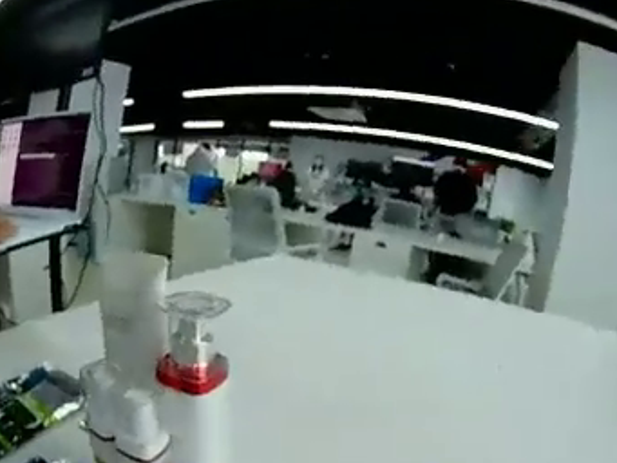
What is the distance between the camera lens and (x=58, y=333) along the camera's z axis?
18.71 inches

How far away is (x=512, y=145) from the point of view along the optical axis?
4.224 metres

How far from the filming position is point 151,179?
3.308 meters

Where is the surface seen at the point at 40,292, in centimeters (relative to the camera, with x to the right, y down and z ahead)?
(-144.8, 26.0, 168.7)

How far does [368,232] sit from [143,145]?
379.3 centimetres

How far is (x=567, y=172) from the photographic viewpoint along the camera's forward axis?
2368 millimetres

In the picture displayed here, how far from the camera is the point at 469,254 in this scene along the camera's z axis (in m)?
2.495

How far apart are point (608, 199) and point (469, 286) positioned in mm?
1300

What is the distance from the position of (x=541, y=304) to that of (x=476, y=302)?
1935 millimetres

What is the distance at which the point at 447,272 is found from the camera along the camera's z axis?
267.2 cm

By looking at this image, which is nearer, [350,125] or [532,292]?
[532,292]

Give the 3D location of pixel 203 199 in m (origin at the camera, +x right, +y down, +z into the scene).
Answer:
(-0.867, -0.282, 3.116)

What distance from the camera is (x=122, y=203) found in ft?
11.036

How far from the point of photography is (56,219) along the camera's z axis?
0.710 metres

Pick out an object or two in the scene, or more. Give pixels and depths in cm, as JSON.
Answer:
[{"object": "tall white bottle", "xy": [132, 324], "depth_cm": 21.9}, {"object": "big white table", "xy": [426, 395], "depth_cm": 45.2}, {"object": "red collar", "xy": [192, 375], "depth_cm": 19.8}, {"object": "small white jar", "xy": [138, 425], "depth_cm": 17.2}]

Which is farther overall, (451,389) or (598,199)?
(598,199)

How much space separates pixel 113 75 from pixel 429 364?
4.464 meters

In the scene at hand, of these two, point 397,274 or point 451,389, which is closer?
point 451,389
